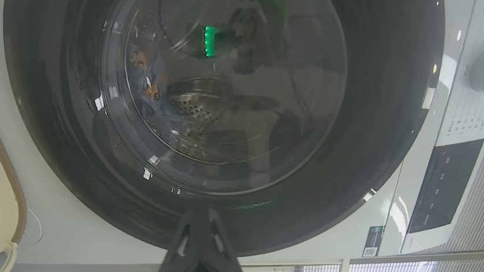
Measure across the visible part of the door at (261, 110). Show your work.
True span ≈ 44.8 cm
Edges: (19, 110), (420, 110)
Span in the image = 420 - 19 = 401 px
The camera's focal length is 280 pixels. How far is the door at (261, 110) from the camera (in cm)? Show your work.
Depth = focal length * true span / span in the image = 280 * 44.8 / 401 = 31.3 cm
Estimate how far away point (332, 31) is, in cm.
30.2
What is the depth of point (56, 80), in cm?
31.2
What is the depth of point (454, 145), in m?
0.340
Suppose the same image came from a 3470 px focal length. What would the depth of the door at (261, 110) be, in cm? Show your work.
Depth = focal length * true span / span in the image = 3470 * 44.8 / 401 = 387.7 cm
